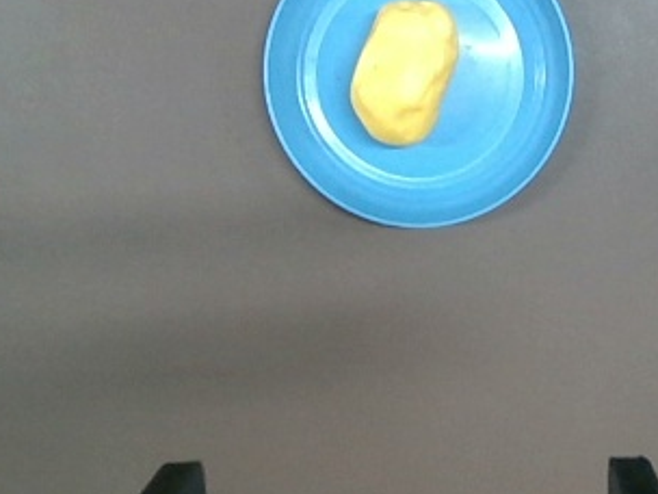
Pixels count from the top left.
From the camera, how far is point (516, 360)?
[A] 56.7 cm
[B] 30.6 cm
[C] 16.5 cm
[A]

Depth to the plate at (306, 124), please.
[A] 6.8 cm
[B] 13.6 cm
[C] 54.8 cm
[D] 27.3 cm
[C]

Could you estimate how far the potato at (405, 74) is from the camera?
[A] 87.0 cm
[B] 49.3 cm
[B]

Are the camera and point (24, 492) separated by more than 37 cm?
[A] No
[B] Yes
[B]

